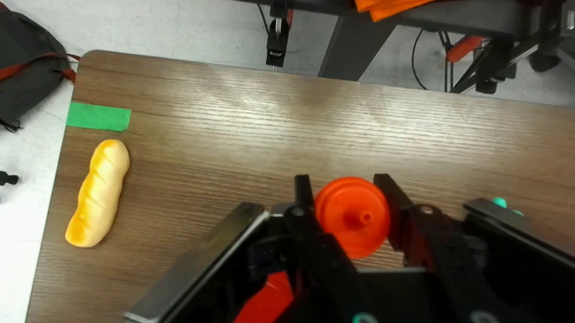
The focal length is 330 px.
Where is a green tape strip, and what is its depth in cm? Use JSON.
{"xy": [88, 115], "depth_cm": 32.2}
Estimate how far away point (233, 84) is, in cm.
33.8
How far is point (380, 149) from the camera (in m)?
0.337
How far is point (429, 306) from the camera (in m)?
0.083
